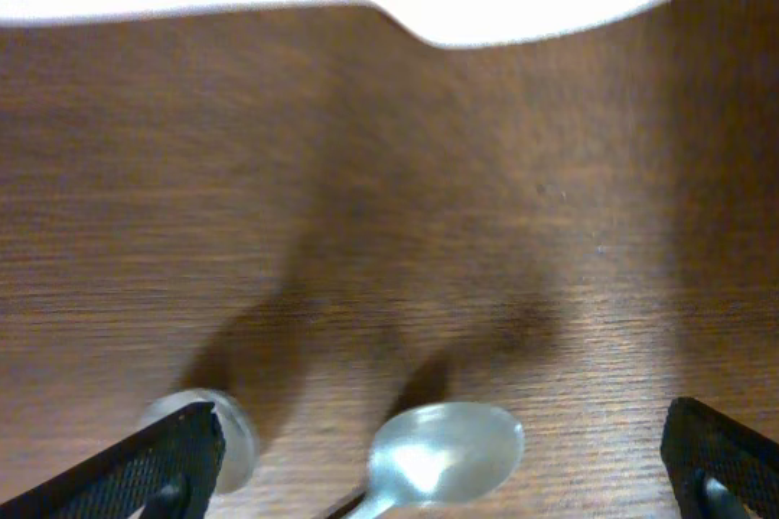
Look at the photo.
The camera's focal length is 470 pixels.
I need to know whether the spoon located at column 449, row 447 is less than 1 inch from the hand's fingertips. Yes
